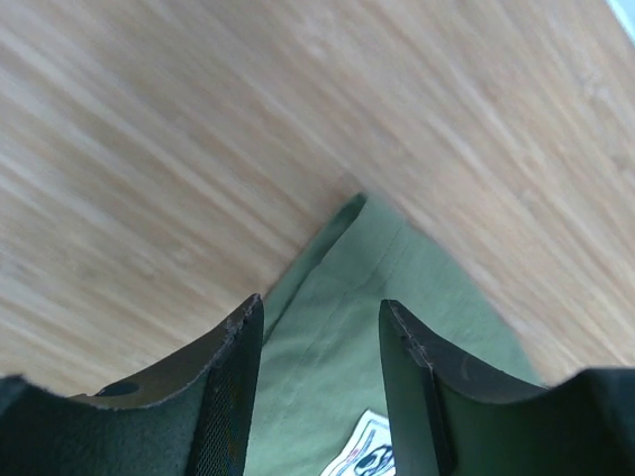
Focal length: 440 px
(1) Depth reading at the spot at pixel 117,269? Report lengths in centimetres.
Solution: The camera is 14.3 cm from the spot at pixel 117,269.
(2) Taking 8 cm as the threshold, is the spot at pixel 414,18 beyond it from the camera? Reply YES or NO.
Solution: YES
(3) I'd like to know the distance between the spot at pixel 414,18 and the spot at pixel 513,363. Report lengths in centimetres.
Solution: Around 14.6 cm, point to point.
